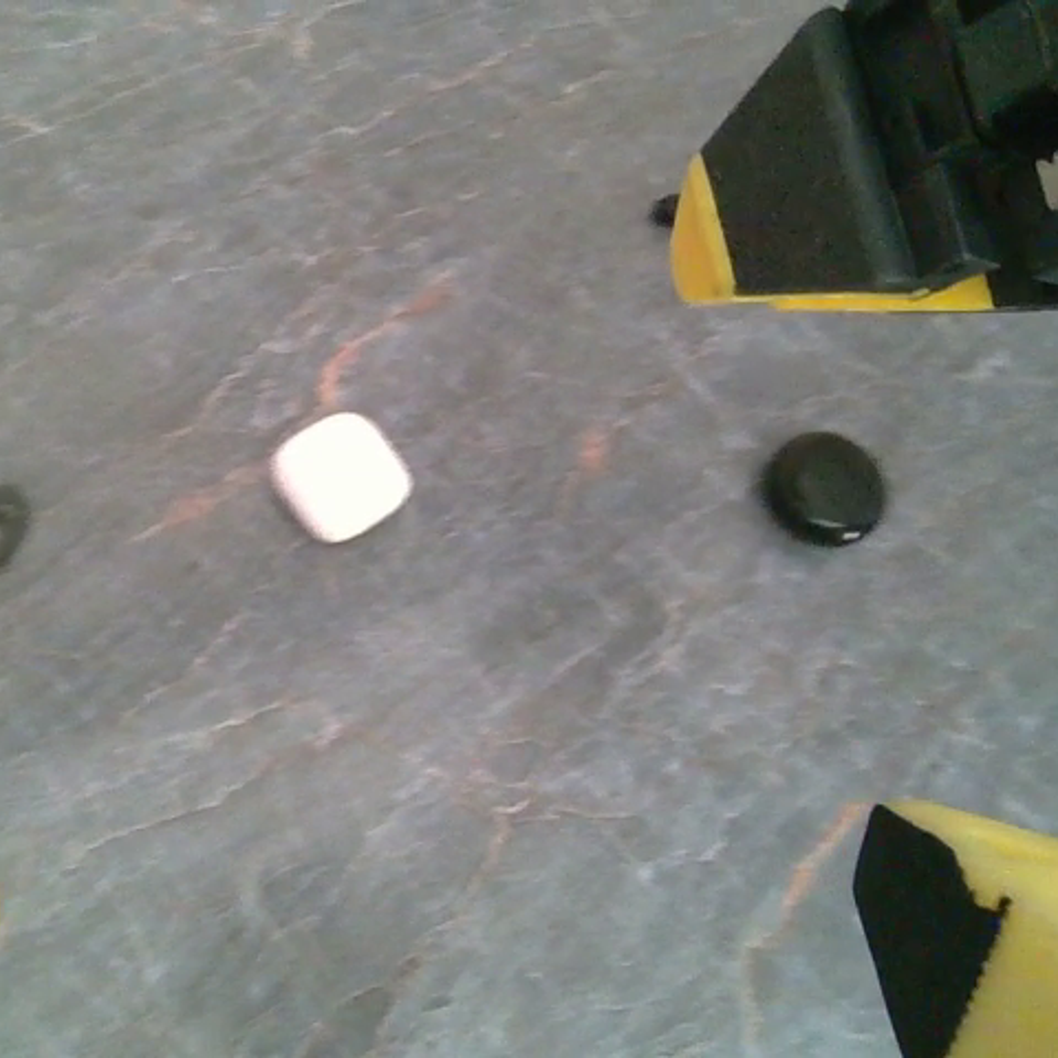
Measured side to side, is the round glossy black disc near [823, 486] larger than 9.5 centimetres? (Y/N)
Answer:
N.
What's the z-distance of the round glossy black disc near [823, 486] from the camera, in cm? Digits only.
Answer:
34.7
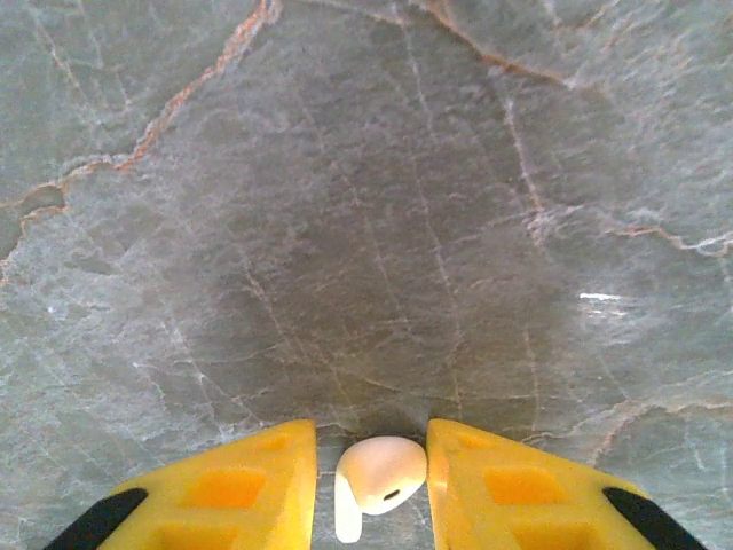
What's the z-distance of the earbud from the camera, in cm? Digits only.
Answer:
8.7
